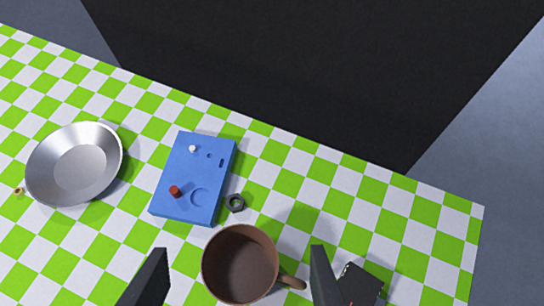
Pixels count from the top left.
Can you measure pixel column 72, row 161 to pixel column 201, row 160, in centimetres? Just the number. 21.4
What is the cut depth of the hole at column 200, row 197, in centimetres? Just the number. 0.4
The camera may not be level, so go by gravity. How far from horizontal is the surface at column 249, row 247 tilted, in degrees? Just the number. 0
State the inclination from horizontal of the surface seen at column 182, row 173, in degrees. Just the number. 0
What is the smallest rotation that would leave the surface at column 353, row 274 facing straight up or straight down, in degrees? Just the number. 0
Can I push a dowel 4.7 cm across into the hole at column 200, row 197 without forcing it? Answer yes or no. no
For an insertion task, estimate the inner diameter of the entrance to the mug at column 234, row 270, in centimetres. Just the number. 9.1
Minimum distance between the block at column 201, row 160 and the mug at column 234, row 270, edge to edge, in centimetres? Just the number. 3.5
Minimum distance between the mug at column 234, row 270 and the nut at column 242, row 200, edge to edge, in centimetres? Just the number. 4.2
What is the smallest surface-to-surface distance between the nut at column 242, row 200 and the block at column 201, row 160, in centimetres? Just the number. 1.1
